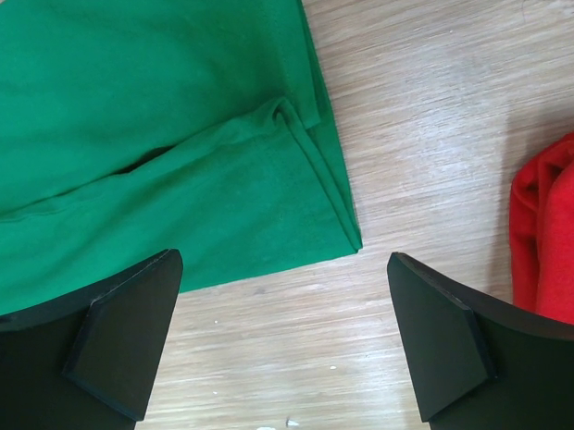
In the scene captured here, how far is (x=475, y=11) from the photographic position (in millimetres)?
186

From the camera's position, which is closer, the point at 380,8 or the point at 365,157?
the point at 380,8

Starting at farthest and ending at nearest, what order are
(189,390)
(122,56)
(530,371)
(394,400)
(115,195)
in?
(189,390)
(394,400)
(115,195)
(122,56)
(530,371)

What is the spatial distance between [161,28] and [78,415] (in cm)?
19.8

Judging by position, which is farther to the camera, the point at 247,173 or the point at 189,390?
the point at 189,390

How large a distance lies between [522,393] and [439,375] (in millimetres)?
36

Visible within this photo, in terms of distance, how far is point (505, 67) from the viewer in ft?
0.64

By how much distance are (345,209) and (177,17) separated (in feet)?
0.49

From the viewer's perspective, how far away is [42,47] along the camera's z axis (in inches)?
8.55

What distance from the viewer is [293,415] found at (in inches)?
12.79

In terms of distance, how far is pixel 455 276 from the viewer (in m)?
0.25

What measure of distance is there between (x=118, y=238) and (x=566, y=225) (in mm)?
276

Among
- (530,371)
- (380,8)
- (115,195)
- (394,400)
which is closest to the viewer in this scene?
(530,371)

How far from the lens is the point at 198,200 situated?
0.799 feet

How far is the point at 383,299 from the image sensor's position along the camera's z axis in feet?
0.86

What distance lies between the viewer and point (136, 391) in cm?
10.9

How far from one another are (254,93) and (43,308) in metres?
0.16

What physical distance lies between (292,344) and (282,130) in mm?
174

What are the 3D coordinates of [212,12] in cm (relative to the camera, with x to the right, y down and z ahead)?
(-4.1, -11.2, 20.0)

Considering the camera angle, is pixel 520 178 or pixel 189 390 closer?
pixel 520 178

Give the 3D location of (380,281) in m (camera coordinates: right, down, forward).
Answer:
(0.067, 0.048, 0.258)

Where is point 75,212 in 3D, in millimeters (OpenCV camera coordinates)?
(-152, -2, 259)

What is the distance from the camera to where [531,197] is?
20.4 centimetres
